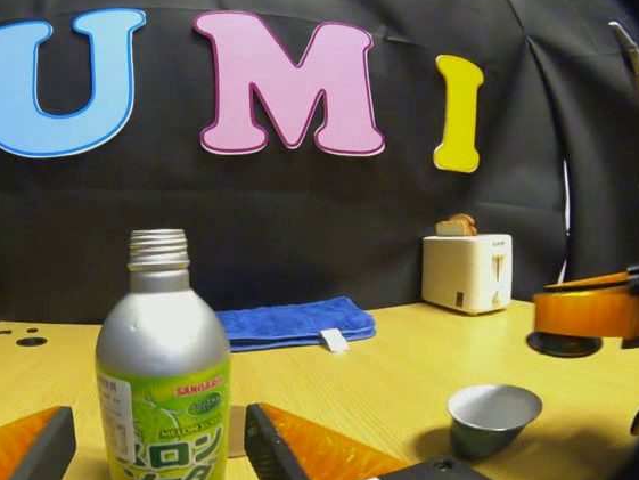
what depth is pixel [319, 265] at 74.9 cm
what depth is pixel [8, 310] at 50.4 cm
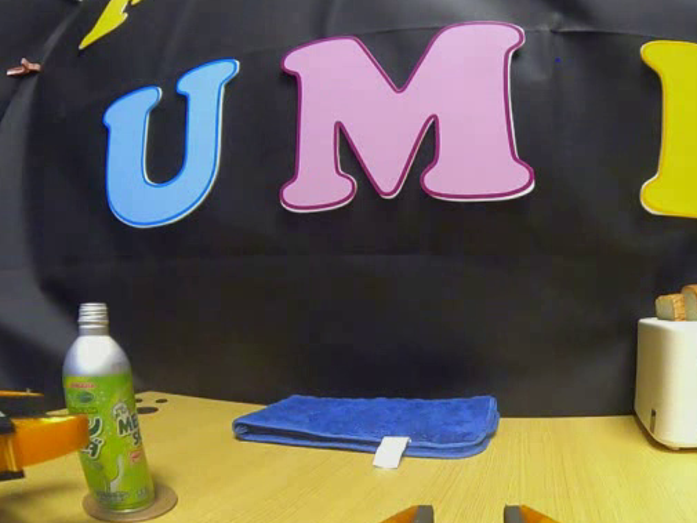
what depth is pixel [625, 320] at 55.0 cm
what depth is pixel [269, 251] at 74.2 cm
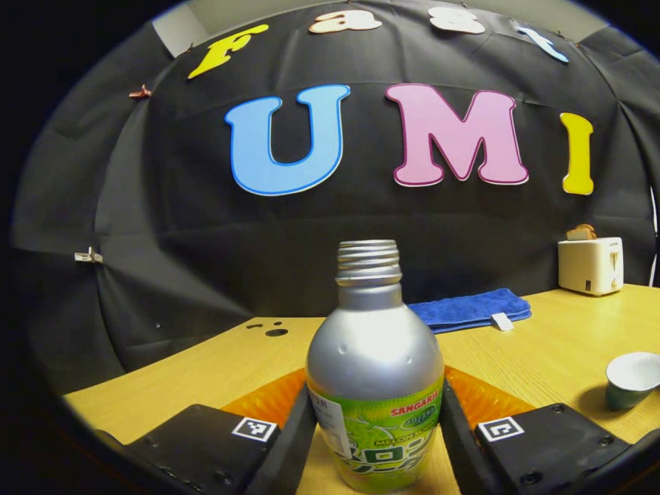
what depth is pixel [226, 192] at 59.9 cm
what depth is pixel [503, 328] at 38.0 cm
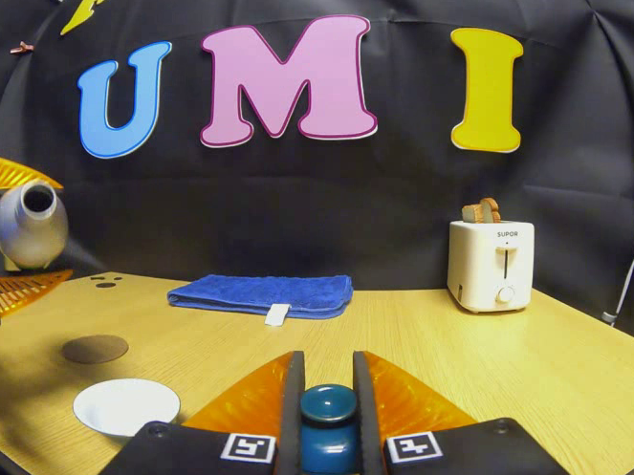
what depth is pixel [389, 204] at 63.3 cm
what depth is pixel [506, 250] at 41.4 cm
